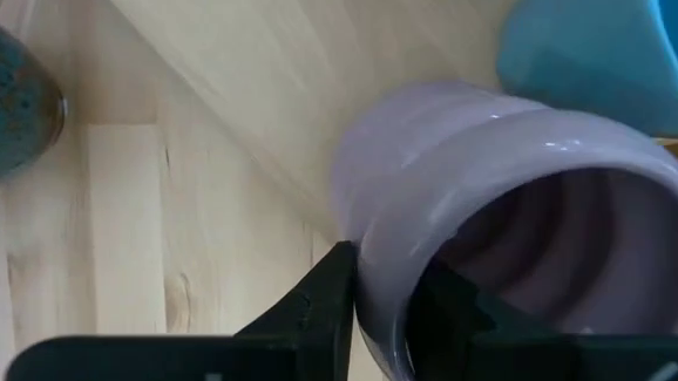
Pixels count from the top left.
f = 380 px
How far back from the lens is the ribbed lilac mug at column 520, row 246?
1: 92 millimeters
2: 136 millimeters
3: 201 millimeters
2: 136 millimeters
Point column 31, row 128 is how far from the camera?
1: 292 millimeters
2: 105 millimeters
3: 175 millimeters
3: 175 millimeters
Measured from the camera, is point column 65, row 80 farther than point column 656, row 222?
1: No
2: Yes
2: Yes
